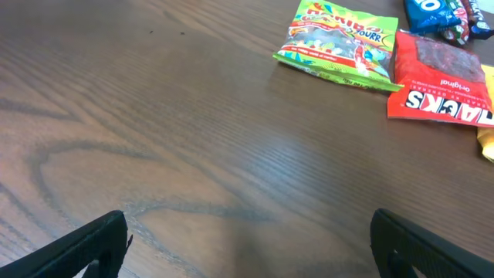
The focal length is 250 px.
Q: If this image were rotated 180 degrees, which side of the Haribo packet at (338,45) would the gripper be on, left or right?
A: right
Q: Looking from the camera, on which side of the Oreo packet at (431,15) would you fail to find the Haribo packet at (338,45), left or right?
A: right
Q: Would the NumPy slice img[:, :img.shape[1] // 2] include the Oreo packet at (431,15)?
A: no
